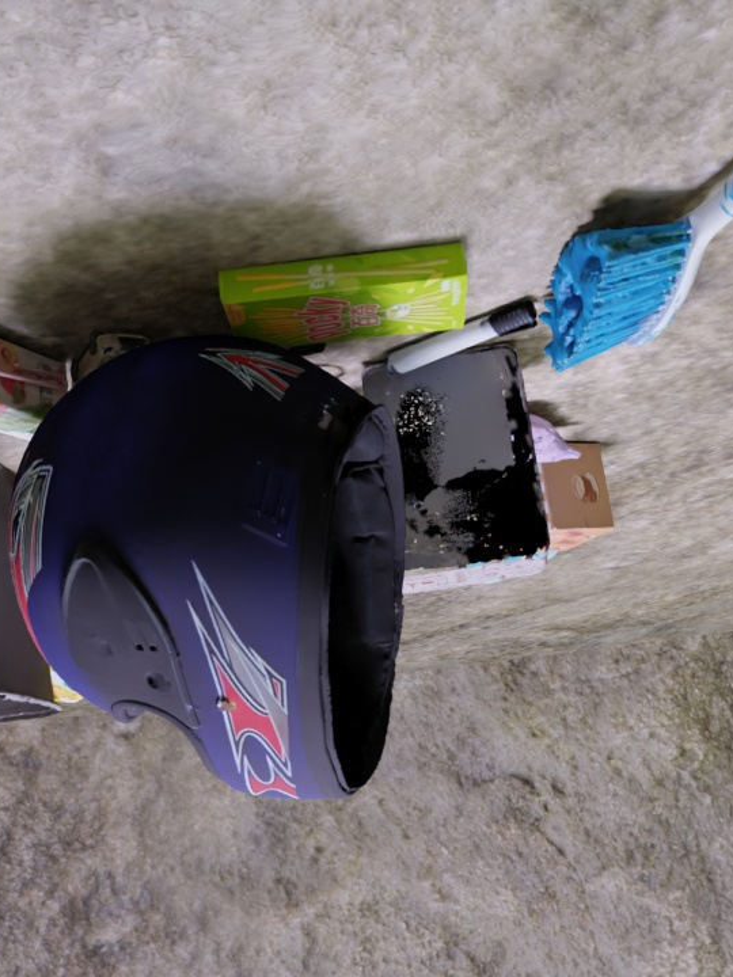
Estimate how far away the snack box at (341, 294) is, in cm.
81.7
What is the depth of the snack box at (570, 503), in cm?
128.0
